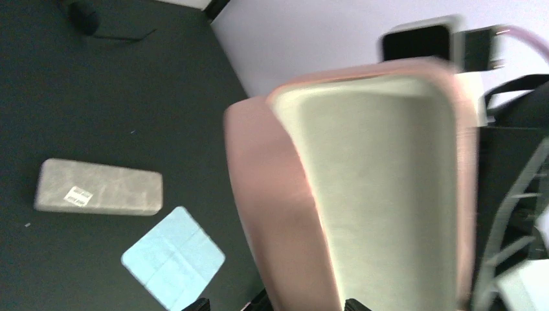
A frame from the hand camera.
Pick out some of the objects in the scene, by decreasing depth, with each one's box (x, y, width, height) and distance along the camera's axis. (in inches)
- light blue cloth: [121, 207, 104, 104], 18.6 in
- gray rectangular case: [34, 159, 128, 57], 14.8 in

